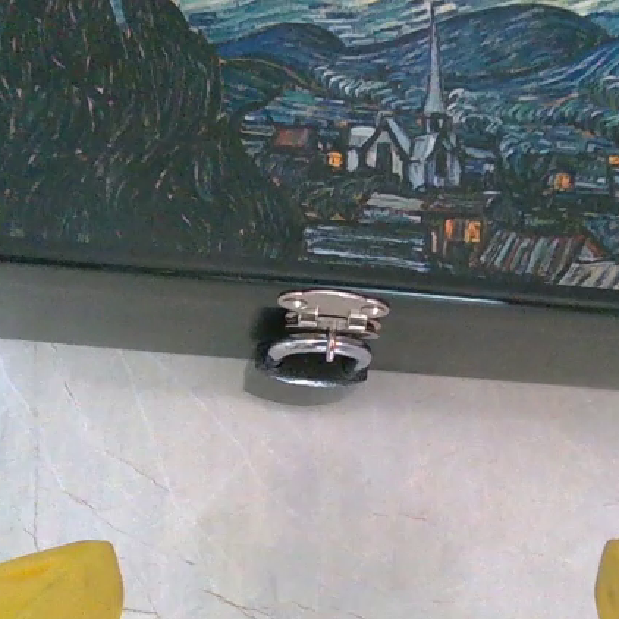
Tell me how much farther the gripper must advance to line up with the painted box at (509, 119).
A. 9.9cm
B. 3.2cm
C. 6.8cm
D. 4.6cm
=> C.
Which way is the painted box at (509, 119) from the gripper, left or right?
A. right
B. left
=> A.
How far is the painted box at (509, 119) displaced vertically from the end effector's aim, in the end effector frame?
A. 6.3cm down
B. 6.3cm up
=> B.
